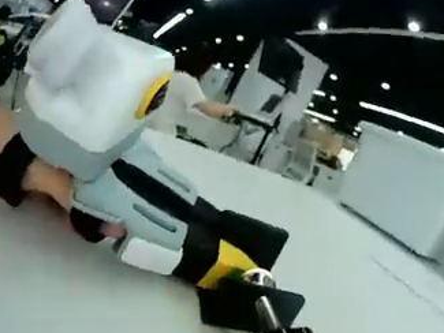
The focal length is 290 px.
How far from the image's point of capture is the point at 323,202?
29.57 inches

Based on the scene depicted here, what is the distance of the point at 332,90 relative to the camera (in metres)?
5.053

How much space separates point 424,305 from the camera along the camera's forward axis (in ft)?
0.923

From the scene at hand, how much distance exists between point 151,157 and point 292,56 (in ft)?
7.338

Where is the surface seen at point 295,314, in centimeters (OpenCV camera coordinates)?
(3.9, 8.3, 14.2)

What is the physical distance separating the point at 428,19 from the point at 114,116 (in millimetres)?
3644

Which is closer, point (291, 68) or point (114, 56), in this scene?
point (114, 56)

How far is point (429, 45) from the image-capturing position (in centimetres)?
282.2

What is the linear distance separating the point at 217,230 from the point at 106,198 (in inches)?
2.86

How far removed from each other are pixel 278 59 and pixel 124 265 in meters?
2.137

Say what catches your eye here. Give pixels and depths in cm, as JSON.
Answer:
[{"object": "screw", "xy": [265, 315], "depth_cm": 11.2}]

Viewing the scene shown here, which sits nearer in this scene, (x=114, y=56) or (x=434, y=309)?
(x=114, y=56)

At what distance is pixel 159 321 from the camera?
0.127 meters

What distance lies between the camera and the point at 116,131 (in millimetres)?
116

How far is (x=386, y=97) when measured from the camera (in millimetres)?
4539

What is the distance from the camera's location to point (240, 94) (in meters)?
5.058

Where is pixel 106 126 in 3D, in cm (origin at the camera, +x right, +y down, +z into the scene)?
(-4.9, -1.8, 11.3)

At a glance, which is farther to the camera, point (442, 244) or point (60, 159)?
point (442, 244)
